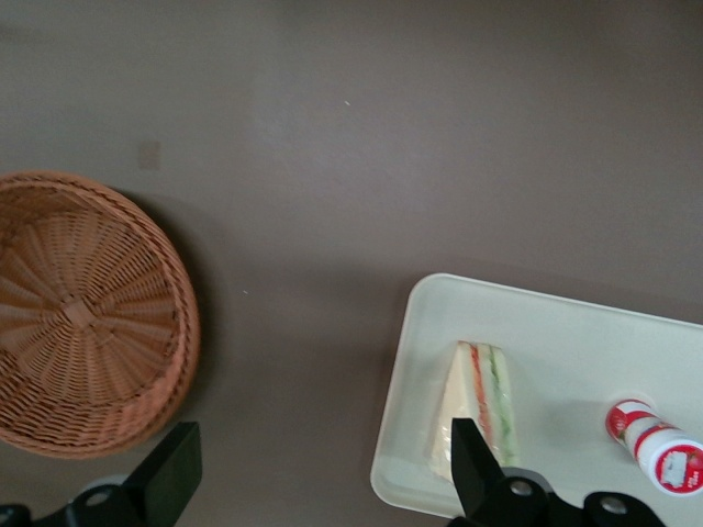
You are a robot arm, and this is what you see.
Question: Need depth of the sandwich near (481, 404) from the camera.
Answer: Approx. 0.405 meters.

Question: For this image, determine the depth of the basket near (82, 318).
Answer: Approx. 0.459 meters.

Question: How far do you reckon the point at (635, 65) is from the sandwich near (481, 404)?
Answer: Approx. 0.355 meters.

Question: How much distance lies between the point at (30, 150) and the basket near (82, 318), point to point?
Answer: Approx. 0.190 meters.

Question: What's the depth to the point at (30, 150)?
Answer: Approx. 0.457 meters.

